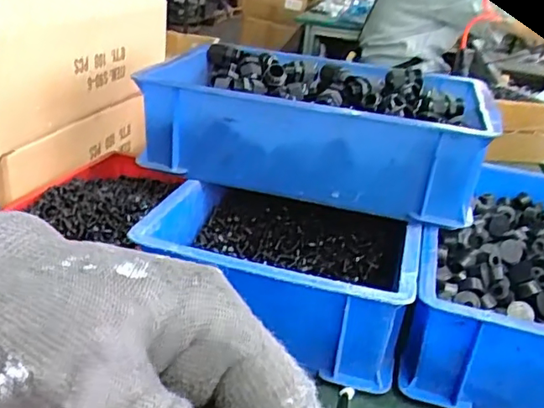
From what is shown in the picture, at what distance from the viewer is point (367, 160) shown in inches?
17.72

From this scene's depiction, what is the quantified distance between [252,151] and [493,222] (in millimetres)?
230

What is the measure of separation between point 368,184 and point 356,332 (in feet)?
0.431

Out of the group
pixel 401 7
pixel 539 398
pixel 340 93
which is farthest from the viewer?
pixel 401 7

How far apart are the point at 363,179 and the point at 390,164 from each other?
0.080ft

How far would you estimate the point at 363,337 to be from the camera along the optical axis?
1.237ft

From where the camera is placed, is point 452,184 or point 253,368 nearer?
point 253,368

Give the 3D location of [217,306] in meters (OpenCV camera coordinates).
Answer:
(-0.015, 0.028, 0.156)

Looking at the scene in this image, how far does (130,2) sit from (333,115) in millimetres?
338

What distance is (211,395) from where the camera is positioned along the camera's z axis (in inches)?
5.94

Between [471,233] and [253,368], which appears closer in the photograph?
[253,368]

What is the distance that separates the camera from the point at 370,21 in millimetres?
1991

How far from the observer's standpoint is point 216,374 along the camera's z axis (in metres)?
0.150

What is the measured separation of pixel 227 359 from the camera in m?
0.151

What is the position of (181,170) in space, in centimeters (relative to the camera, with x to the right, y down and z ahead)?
(-7.7, -2.8, 48.5)

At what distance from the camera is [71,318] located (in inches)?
5.35

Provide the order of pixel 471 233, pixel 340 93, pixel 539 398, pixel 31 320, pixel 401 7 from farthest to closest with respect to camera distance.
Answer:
pixel 401 7 > pixel 340 93 > pixel 471 233 > pixel 539 398 > pixel 31 320

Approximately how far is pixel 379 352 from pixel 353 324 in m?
0.027

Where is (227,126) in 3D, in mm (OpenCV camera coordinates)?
(-37, -63, 466)

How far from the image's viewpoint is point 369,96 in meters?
0.561

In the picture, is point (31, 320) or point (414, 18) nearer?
point (31, 320)

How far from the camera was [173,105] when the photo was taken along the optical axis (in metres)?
0.469

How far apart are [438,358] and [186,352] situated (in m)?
0.264
